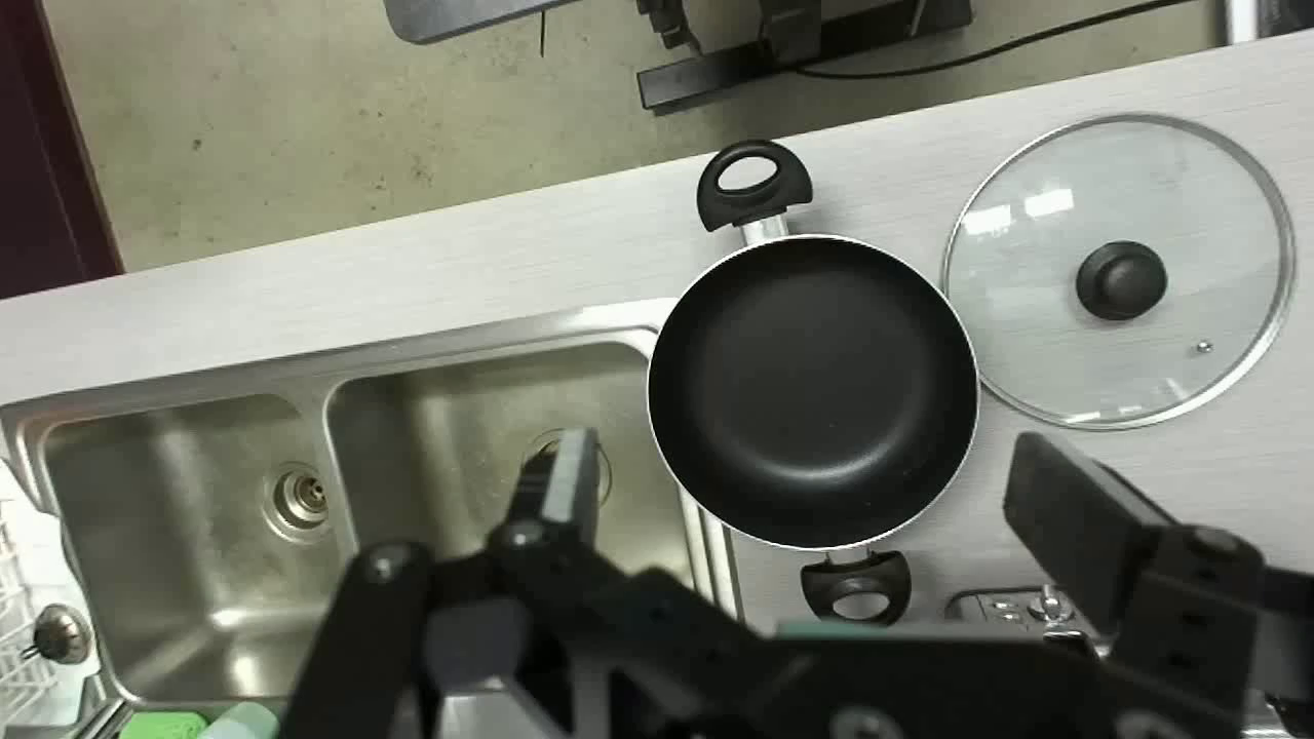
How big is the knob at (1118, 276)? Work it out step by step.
Physical span ≈ 6.0 cm
Edge pixels: (1103, 245), (1138, 315)
Span in the image = √((1138 − 1103)² + (315 − 245)²) = 78 px
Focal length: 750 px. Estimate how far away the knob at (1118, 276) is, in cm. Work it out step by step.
Depth = focal length × physical span ÷ span in the image = 750 × 6.0 ÷ 78 = 57.7 cm
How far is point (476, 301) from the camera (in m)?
0.73
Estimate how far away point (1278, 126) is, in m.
0.55
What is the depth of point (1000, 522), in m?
0.67
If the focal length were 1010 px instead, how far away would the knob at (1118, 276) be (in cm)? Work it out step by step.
Depth = focal length × physical span ÷ span in the image = 1010 × 6.0 ÷ 78 = 77.7 cm
